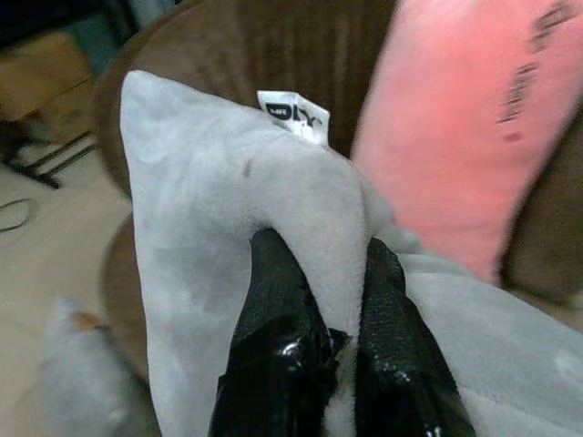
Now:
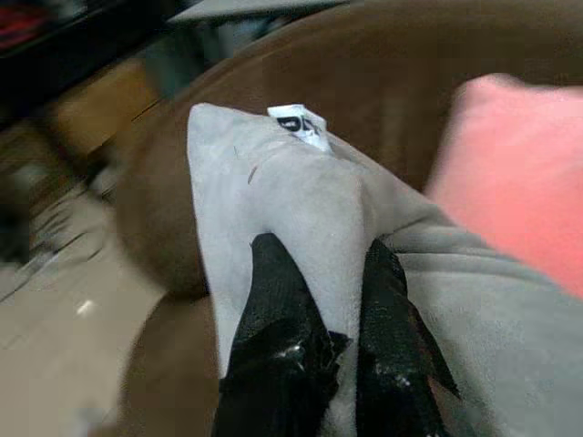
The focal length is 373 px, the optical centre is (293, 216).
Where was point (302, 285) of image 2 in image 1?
on the gripper
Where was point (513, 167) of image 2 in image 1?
[444, 15]
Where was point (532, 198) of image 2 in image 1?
[457, 26]
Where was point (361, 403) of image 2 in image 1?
on the gripper
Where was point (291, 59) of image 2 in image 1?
out of view
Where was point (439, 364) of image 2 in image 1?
on the gripper
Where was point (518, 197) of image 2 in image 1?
[449, 28]
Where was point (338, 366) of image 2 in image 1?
on the gripper
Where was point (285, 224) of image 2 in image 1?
moved
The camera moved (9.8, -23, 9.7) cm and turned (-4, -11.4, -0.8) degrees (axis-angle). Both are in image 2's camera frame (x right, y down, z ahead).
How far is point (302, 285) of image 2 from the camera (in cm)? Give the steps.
Same point in image 1: it moves with the camera, so can't triangulate
Depth by eye ≈ 6.3 cm
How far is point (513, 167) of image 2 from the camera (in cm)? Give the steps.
Same point in image 1: (444, 15)
Lens distortion: small
With the camera's turn undone = (444, 15) rotated by (4, 11.4, 0.8) degrees = (553, -43)
Shift in y = -43 - 167 = -210 px
Pixels from centre = -43 - 216 = -259 px
Depth = (focal length · move down - pixels from centre · move ahead) / shift = (373 · (-23) - (-259) · 9.7) / (-210) = (-8579 - (-2512.3)) / (-210) = -6066.7 / (-210) = 28.9 cm
